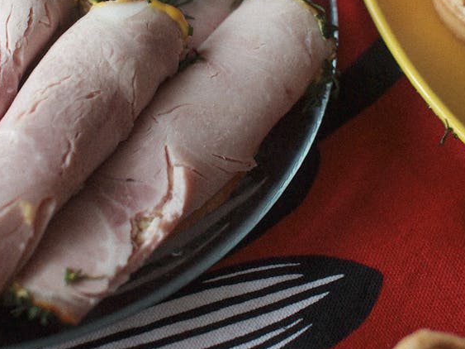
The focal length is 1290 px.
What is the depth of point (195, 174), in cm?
37.4
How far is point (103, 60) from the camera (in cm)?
37.8
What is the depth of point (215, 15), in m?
0.423
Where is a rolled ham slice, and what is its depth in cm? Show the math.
Position in the image: (180, 151)
Opposite edges: (40, 305), (310, 7)
Apparent size = √((310 − 40)² + (305 − 7)²) = 402 px
Real size ≈ 11.8 cm
Depth = focal length × real size / apparent size = 1290 × 11.8 / 402 = 37.9 cm
